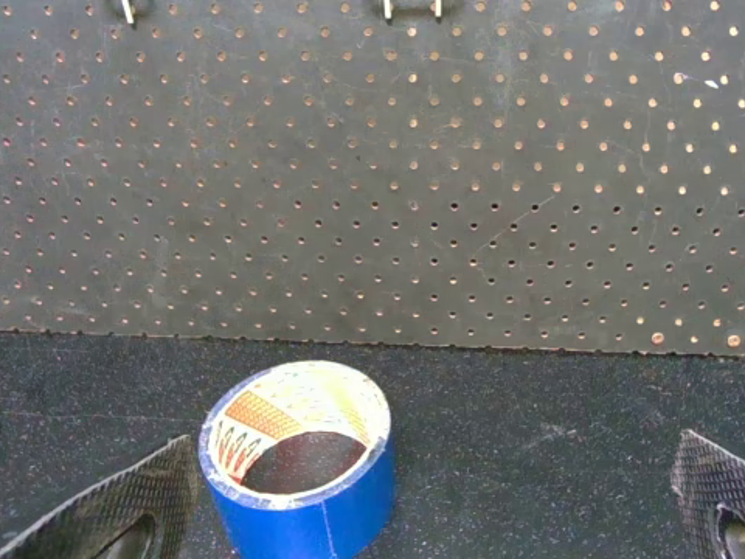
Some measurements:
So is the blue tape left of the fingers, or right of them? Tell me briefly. Left, I think.
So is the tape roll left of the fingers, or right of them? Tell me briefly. Left, I think.
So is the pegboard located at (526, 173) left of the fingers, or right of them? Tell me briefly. Right, I think.
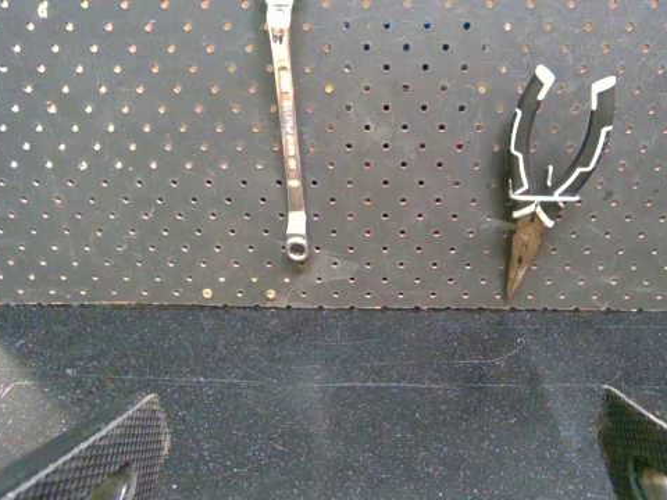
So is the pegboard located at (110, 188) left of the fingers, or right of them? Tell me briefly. Left, I think.
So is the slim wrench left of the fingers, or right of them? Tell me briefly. Left, I think.
